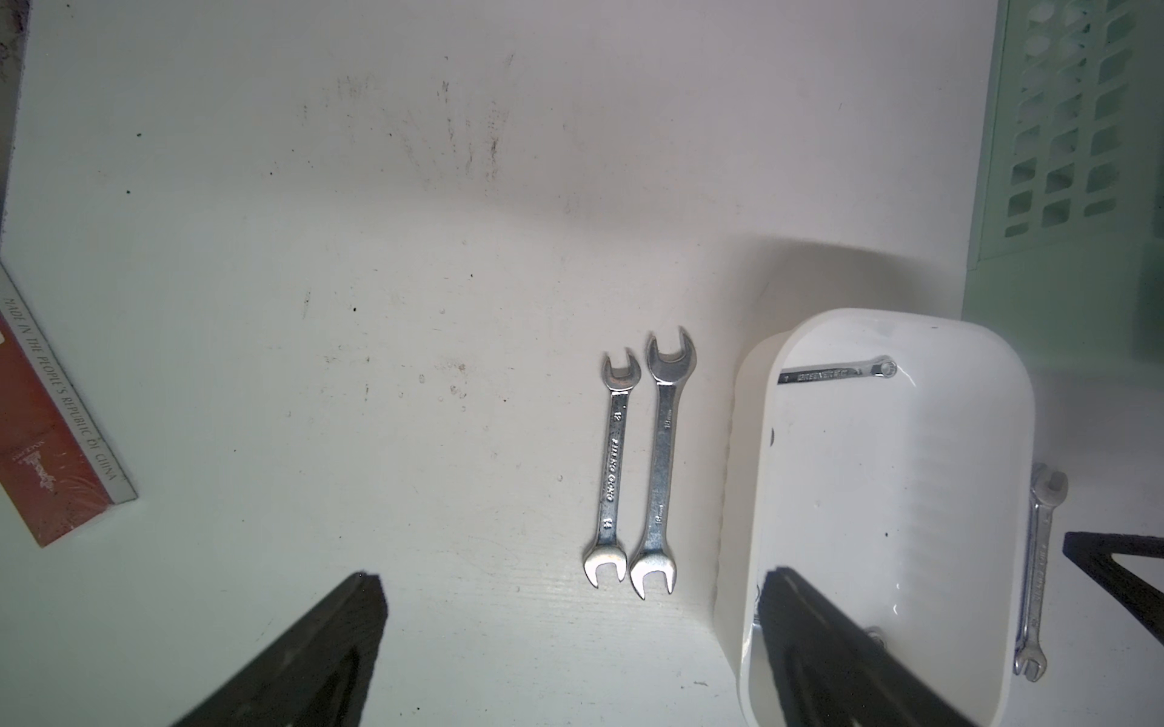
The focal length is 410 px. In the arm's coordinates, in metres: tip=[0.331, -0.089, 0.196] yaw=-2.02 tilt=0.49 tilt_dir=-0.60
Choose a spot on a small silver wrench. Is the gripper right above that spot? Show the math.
Small silver wrench: at (1049, 483)
Spot straight below the gripper: (554, 440)
Offset right in the picture: about 0.372 m
Offset up in the picture: about -0.035 m
Picture right, in the arm's axes = (cos(yaw), sin(yaw)) = (cos(-2.02), sin(-2.02)) = (-0.434, -0.901)
Picture up, in the arm's axes = (-sin(yaw), cos(yaw)) = (0.901, -0.434)
Move = offset right * picture right + offset up * picture up = 0.372 * (-0.434, -0.901) + (-0.035) * (0.901, -0.434) = (-0.193, -0.320) m
New position = tip + move = (0.331, -0.089) + (-0.193, -0.320) = (0.138, -0.409) m
Length of the move = sqrt((-0.193)^2 + (-0.320)^2) = 0.374 m
Lined up (within 0.02 m)? 0.374 >= 0.02, so no
